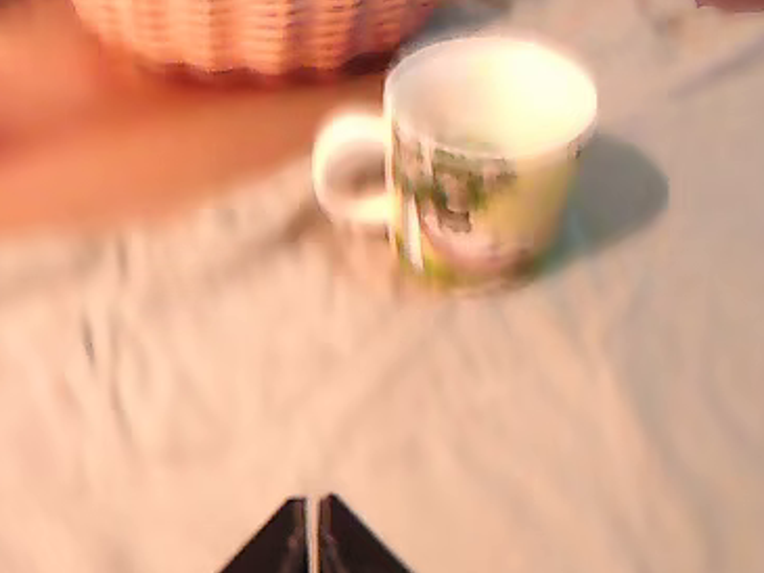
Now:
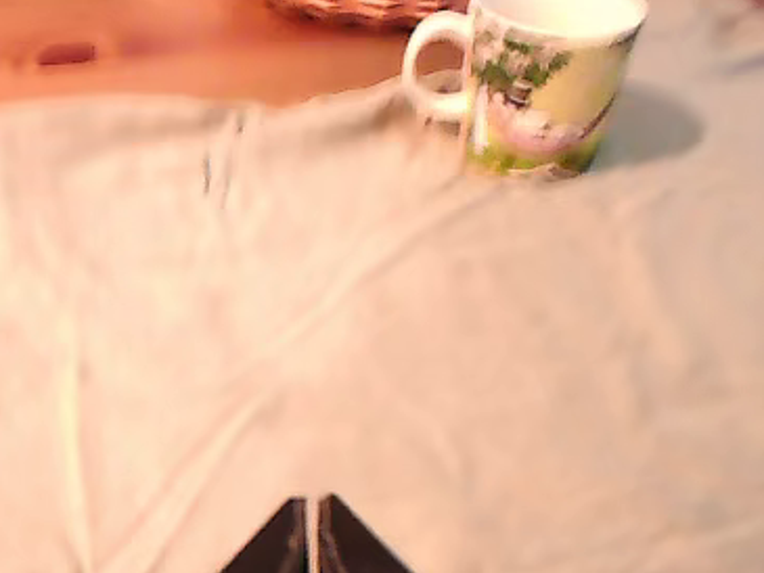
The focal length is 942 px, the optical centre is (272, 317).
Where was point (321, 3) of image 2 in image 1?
[200, 63]
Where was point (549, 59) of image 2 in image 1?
[489, 183]
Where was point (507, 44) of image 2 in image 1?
[435, 168]
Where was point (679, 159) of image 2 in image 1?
[644, 237]
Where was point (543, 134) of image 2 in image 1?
[489, 255]
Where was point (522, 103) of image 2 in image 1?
[461, 227]
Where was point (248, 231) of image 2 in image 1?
[149, 430]
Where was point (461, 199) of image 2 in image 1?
[401, 337]
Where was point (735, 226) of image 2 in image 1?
[723, 333]
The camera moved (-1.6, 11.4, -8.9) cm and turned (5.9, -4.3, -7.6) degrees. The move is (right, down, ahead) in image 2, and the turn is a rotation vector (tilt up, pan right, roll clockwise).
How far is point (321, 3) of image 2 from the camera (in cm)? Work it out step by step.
In image 1: (200, 63)
Lens distortion: small
Without the rotation = (200, 63) rotated by (-5.9, 4.3, 7.6) degrees = (299, 162)
Disparity in y = 162 - 3 = 159 px
Pixels from centre = 162 - 317 = -155 px
Depth = (focal length * move down - pixels from centre * move ahead) / disparity = (942 * 11.4 - (-155) * (-8.9)) / 159 = (10738.8 - 1379.5) / 159 = 9359.3 / 159 = 58.9 cm
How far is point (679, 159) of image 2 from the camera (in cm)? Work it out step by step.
In image 1: (644, 237)
Lens distortion: small
Without the rotation = (644, 237) rotated by (-5.9, 4.3, 7.6) degrees = (729, 389)
Disparity in y = 389 - 159 = 230 px
Pixels from centre = 389 - 317 = 72 px
Depth = (focal length * move down - pixels from centre * move ahead) / disparity = (942 * 11.4 - 72 * (-8.9)) / 230 = (10738.8 - (-640.8)) / 230 = 11379.6 / 230 = 49.5 cm
